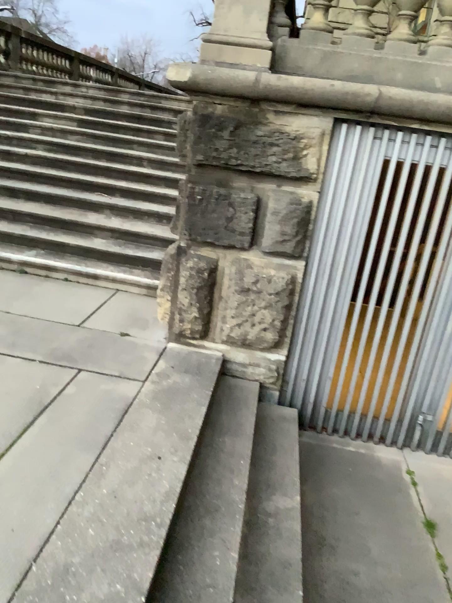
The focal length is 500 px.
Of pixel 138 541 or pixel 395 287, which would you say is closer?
pixel 138 541

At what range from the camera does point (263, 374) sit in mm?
3504

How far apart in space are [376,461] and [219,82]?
105 inches

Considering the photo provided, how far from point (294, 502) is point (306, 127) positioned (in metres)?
2.10

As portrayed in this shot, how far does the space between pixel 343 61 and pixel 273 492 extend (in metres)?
2.50

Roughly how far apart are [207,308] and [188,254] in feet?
1.25

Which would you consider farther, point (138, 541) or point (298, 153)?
point (298, 153)

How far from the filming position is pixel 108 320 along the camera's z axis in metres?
3.72

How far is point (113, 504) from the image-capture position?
6.49 ft

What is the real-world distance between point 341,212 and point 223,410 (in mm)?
1454

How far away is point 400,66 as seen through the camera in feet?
9.73

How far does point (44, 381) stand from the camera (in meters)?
2.80

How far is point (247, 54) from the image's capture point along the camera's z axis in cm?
294

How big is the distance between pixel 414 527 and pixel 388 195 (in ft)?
6.45

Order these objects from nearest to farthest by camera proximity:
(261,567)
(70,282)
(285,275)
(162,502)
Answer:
(162,502) → (261,567) → (285,275) → (70,282)

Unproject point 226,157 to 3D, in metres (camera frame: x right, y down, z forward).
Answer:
(0.01, -0.84, 3.05)

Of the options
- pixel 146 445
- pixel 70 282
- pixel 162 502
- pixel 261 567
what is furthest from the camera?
pixel 70 282

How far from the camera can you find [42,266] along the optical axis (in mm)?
4555

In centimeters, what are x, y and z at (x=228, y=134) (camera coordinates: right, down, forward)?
(2, -97, 301)

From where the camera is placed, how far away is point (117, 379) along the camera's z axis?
2.93 meters

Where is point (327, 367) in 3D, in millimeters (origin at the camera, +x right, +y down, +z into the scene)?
(730, 518, 3568)

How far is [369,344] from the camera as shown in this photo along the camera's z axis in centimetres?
342
